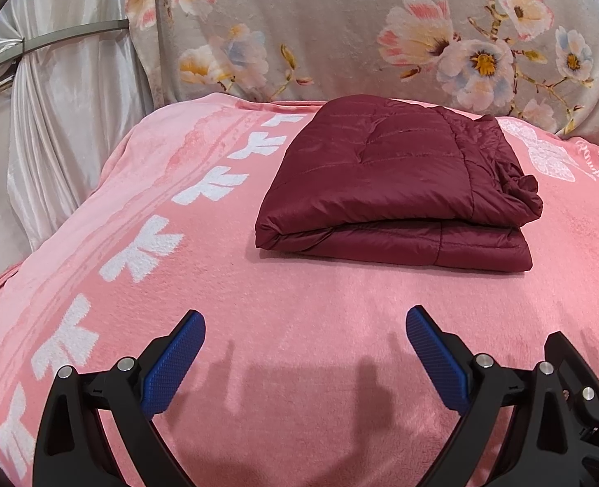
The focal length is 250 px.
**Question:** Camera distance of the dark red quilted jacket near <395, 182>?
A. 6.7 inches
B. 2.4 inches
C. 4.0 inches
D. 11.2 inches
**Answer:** A

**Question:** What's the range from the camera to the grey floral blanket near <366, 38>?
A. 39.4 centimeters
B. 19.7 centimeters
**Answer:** A

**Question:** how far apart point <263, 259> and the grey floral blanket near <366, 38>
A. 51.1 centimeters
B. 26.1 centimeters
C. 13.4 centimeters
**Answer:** A

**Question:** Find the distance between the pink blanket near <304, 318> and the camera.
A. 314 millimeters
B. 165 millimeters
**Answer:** B

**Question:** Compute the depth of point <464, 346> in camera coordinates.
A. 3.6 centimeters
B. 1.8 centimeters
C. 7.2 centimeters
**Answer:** C

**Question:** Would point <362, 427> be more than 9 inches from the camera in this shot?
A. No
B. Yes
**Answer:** A

